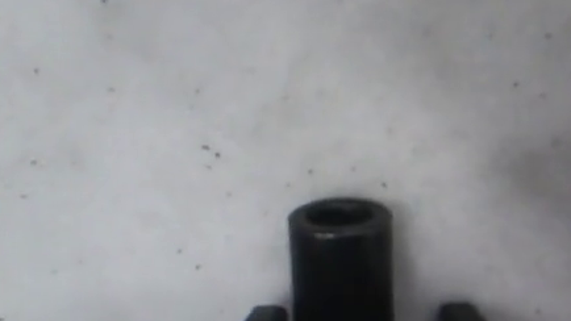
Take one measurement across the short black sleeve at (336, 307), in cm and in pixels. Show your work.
Physical span ≈ 1.7 cm
Edges: (293, 309), (393, 305)
Span in pixels = √((393 − 293)² + (309 − 305)²) = 100 px
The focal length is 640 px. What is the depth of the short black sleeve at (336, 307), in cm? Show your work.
Depth = focal length × physical span / span in pixels = 640 × 1.7 / 100 = 10.9 cm
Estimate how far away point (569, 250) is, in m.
0.112
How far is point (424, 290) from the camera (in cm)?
11.9
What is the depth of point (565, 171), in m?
0.109
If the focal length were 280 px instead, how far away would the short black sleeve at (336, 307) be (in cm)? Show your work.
Depth = focal length × physical span / span in pixels = 280 × 1.7 / 100 = 4.8 cm
